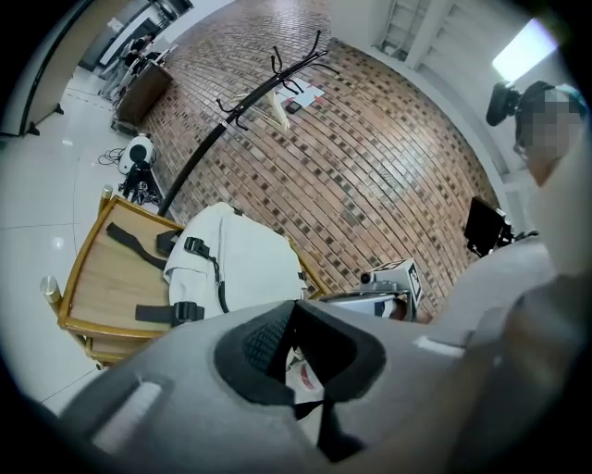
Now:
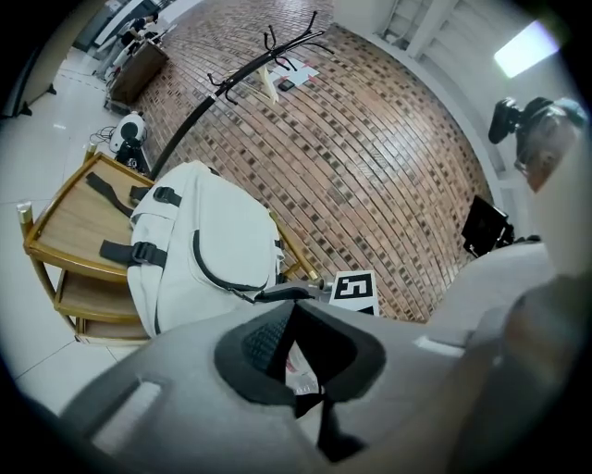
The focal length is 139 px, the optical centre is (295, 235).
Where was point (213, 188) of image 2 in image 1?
[238, 230]
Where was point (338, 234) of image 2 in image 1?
[352, 255]
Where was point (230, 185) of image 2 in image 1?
[254, 224]
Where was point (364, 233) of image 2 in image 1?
[378, 253]
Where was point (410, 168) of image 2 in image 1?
[418, 185]
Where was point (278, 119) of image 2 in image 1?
[289, 143]
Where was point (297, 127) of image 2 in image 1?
[307, 151]
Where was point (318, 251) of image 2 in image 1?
[334, 272]
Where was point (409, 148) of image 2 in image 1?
[416, 165]
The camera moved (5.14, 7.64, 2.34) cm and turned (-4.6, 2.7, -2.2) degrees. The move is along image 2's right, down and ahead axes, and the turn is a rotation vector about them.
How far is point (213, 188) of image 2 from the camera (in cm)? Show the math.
In image 1: (238, 230)
Lens distortion: too large to triangulate
Estimated depth ≈ 29.9 cm
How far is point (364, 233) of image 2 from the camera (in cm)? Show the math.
In image 1: (378, 253)
Lens distortion: too large to triangulate
Estimated depth ≈ 80.2 cm
